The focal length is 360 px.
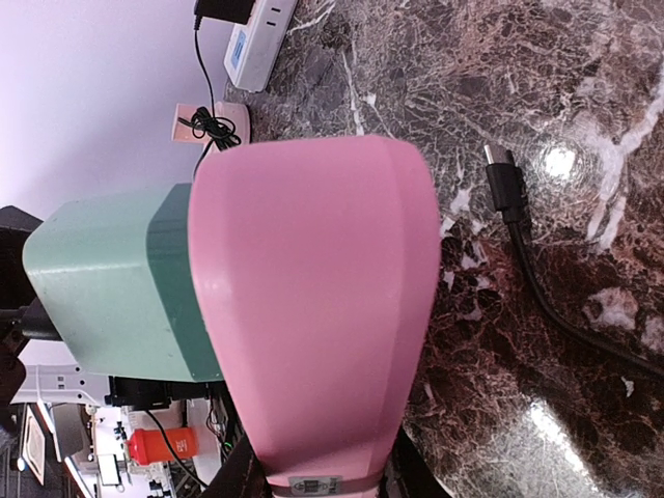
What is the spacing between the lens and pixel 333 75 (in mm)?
200

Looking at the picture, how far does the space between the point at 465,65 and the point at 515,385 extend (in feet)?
0.387

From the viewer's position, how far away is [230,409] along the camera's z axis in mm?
394

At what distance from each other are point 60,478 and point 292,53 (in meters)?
4.747

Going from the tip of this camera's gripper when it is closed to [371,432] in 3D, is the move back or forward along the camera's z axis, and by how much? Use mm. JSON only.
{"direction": "back", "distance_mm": 31}

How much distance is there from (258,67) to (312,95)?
3.71 inches

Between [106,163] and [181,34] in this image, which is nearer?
[181,34]

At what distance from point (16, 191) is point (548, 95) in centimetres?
63.7

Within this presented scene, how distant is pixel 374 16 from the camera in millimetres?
164

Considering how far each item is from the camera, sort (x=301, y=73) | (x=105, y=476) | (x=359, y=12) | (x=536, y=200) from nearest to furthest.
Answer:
1. (x=536, y=200)
2. (x=359, y=12)
3. (x=301, y=73)
4. (x=105, y=476)

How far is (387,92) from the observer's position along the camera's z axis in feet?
0.520

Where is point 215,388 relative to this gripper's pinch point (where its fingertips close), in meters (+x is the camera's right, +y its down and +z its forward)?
(-0.146, 0.137, 0.350)

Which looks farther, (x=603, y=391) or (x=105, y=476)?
(x=105, y=476)

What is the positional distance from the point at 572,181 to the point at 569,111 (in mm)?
22

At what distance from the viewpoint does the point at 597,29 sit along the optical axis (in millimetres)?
70

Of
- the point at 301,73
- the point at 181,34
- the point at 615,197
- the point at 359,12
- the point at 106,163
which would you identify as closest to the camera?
the point at 615,197

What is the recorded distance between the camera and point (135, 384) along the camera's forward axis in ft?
1.255

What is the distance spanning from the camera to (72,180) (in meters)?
0.446

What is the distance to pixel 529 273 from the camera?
0.098m

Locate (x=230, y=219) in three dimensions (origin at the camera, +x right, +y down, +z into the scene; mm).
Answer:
(-12, -4, 46)

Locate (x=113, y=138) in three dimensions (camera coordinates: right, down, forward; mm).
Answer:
(-308, -164, 446)

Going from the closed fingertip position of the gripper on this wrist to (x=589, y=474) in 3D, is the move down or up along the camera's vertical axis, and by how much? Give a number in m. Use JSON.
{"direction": "down", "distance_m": 0.016}

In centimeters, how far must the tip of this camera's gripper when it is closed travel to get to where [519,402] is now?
6.5

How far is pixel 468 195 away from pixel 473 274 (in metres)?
0.029

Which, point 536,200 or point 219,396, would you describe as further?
point 219,396

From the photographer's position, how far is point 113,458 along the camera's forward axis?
264.2 cm

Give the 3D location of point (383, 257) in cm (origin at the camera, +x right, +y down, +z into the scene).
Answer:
(0.8, 0.1, 4.7)
